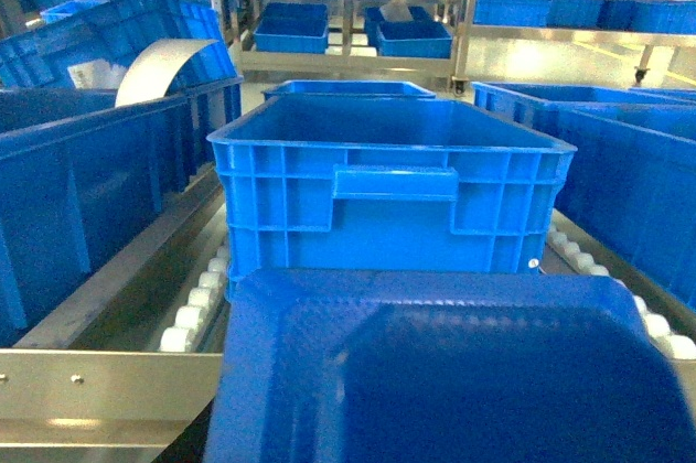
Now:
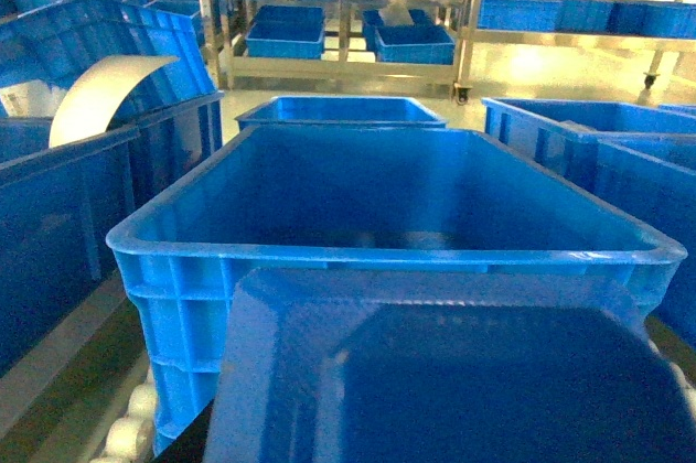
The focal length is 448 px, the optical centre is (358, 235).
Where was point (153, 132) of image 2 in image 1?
[193, 103]
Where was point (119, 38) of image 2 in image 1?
[167, 25]
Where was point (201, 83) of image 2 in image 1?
[225, 67]
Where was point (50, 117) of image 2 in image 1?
[112, 88]
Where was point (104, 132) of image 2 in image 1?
[162, 97]
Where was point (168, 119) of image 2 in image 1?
[203, 94]
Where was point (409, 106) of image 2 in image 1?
[406, 87]
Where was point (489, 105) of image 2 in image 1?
[477, 87]
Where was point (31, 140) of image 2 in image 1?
[101, 105]
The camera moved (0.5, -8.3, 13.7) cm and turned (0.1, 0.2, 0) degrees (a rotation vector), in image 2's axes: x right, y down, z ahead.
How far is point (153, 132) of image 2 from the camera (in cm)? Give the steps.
Match in image 1: (193, 103)
Lens distortion: small
Corrected for the turn = (193, 103) rotated by (-0.1, -0.2, 0) degrees = (191, 104)
Disparity in x = 191 - 153 = 38 px
Pixels from centre = 191 - 358 = -167 px
Depth = (focal length × move right - pixels from centre × move ahead) / disparity = (448 × 0.5 - (-167) × 13.7) / 38 = (224 - (-2287.9)) / 38 = 2511.9 / 38 = 66.1 cm
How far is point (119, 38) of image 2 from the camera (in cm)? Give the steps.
Match in image 1: (167, 25)
Lens distortion: small
Corrected for the turn = (167, 25) rotated by (-0.1, -0.2, 0) degrees = (165, 26)
Disparity in x = 165 - 119 = 46 px
Pixels from centre = 165 - 358 = -193 px
Depth = (focal length × move right - pixels from centre × move ahead) / disparity = (448 × 0.5 - (-193) × 13.7) / 46 = (224 - (-2644.1)) / 46 = 2868.1 / 46 = 62.4 cm
